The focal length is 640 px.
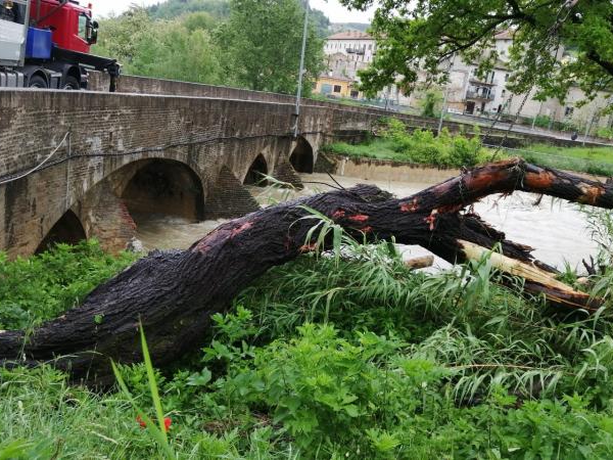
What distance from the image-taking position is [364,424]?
2.89m

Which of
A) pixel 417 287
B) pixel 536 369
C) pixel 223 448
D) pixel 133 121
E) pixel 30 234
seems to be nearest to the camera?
pixel 223 448

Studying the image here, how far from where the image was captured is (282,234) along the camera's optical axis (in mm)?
4636

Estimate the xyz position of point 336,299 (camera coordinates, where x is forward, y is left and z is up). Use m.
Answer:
(4.72, -0.22, -0.51)

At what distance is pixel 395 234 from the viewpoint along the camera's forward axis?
195 inches

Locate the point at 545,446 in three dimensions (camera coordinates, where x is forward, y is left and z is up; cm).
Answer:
(268, -100, -90)

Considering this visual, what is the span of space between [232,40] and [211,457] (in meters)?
40.4

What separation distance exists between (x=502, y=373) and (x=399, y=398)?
1.07 m

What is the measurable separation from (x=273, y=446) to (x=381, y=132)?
30.5 meters

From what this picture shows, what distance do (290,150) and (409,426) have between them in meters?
18.5

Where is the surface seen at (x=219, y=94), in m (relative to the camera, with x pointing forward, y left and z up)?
(25.99, 3.56, 5.51)

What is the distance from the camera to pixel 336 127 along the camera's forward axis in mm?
27509

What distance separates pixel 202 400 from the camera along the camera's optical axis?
3457 millimetres

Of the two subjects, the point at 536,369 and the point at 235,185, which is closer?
the point at 536,369

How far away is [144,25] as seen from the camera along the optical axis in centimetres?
5123

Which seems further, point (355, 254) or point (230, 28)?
point (230, 28)

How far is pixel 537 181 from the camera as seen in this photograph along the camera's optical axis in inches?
191

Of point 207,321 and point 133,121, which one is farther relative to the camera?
point 133,121

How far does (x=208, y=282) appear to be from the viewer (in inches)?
172

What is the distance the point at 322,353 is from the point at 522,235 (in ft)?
55.6

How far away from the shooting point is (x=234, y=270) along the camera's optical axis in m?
4.46

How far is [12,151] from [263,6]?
34615 mm

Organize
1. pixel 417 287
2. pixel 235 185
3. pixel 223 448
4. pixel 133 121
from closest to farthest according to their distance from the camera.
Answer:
1. pixel 223 448
2. pixel 417 287
3. pixel 133 121
4. pixel 235 185
